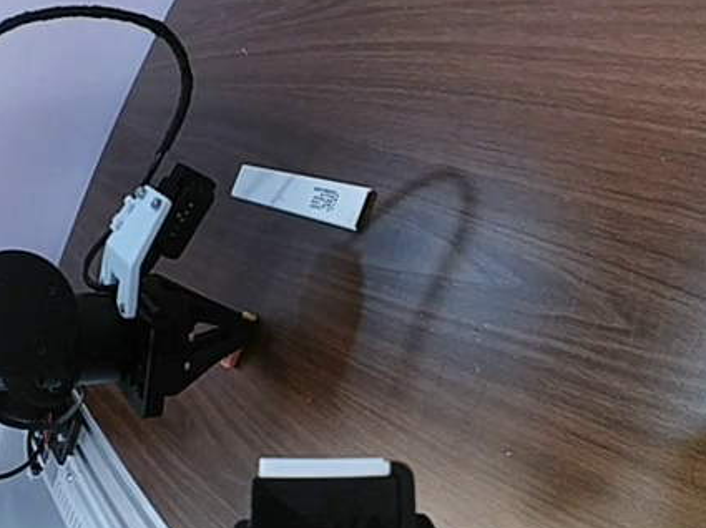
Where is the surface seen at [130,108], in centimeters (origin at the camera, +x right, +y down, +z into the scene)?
(-30.0, -20.9, 70.0)

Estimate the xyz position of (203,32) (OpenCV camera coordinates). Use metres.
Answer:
(-0.176, -0.275, 0.615)

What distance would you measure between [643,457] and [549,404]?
0.172 feet

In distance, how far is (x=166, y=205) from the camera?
308mm

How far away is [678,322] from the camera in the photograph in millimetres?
218

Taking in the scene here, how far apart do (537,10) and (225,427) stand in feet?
1.156

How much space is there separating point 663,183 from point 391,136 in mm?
181

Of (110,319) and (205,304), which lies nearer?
(110,319)

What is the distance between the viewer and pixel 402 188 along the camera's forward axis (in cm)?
34.4

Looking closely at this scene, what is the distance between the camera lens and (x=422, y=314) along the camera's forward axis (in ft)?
1.014

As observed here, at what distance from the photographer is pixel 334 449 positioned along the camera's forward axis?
32.1 cm

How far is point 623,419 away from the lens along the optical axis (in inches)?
8.77

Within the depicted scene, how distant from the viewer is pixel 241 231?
441mm

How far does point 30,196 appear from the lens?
71.0 cm

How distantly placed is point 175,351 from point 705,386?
282 mm

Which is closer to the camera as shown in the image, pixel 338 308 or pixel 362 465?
pixel 362 465

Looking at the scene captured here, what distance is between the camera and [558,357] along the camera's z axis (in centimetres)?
25.1

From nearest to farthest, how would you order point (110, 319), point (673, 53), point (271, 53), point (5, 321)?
point (5, 321) → point (673, 53) → point (110, 319) → point (271, 53)

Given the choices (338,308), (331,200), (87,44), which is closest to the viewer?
(338,308)

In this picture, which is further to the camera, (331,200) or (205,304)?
(331,200)

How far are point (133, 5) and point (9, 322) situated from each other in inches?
27.12

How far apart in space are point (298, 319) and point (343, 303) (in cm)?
3.9

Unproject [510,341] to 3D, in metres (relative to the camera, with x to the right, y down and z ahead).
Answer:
(0.078, 0.038, 0.270)
